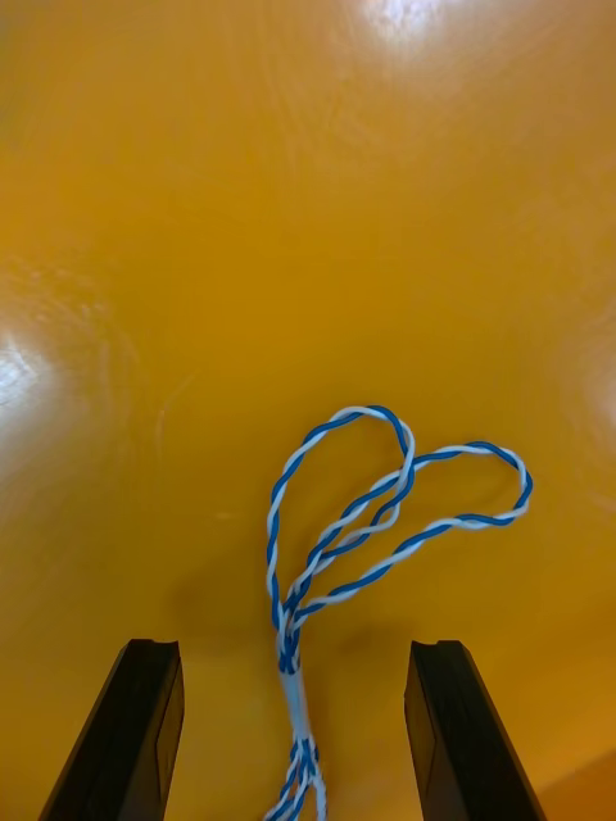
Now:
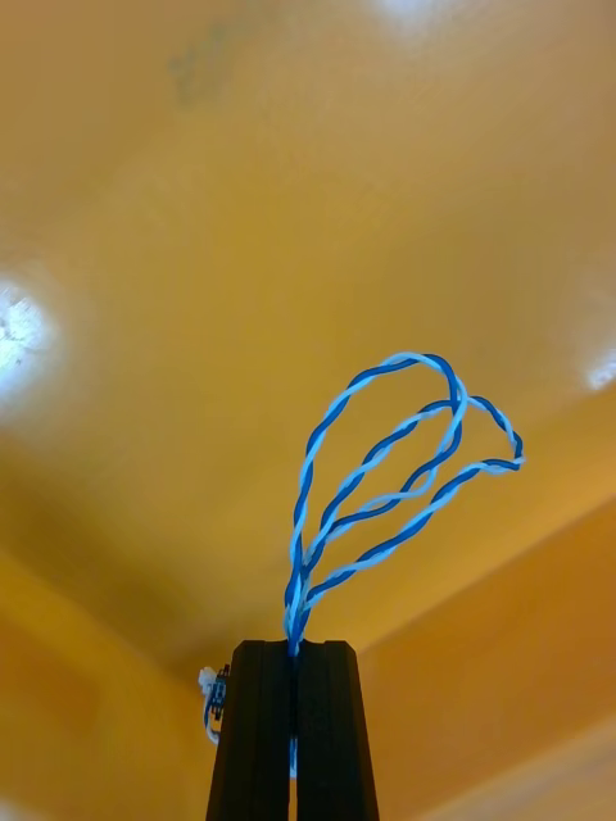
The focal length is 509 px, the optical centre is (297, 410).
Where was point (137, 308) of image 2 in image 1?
out of view
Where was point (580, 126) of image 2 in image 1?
out of view
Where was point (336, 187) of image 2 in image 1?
[246, 272]
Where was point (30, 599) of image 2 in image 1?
out of view
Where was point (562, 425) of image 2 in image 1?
out of view
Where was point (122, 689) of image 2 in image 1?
out of view
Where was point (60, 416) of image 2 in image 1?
out of view
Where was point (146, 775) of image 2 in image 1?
out of view
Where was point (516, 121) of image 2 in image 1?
[545, 157]
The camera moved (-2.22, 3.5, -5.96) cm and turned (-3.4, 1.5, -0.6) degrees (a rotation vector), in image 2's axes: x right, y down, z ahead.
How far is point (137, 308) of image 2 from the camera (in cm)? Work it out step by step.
In image 1: out of view, so can't triangulate
Depth by eye ≈ 15.5 cm
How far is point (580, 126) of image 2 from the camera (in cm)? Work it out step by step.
In image 1: out of view, so can't triangulate
Depth by eye ≈ 14.4 cm
